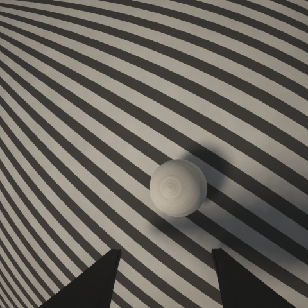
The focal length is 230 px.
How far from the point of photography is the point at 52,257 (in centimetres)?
21.2

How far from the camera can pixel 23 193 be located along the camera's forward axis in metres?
0.239

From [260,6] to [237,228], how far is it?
0.668 feet

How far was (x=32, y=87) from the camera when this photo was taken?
0.863ft

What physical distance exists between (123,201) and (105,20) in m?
0.206

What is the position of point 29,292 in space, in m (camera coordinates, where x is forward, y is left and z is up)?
(0.220, 0.154, -0.170)

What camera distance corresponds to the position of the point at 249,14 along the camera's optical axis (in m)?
0.177

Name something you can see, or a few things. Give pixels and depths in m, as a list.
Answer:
- ball [177,188]: 0.138 m

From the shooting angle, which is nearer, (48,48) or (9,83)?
(48,48)

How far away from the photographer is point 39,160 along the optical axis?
23.6 cm

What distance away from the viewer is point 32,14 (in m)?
0.307

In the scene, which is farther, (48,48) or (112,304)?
(48,48)

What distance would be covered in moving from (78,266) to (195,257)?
4.58 inches

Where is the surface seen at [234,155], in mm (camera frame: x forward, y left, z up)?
(166, -60, -1)

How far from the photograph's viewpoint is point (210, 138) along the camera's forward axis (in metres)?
0.174

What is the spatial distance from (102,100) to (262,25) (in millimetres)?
168

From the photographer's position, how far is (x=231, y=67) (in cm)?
17.7

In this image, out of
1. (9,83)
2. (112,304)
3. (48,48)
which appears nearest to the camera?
(112,304)
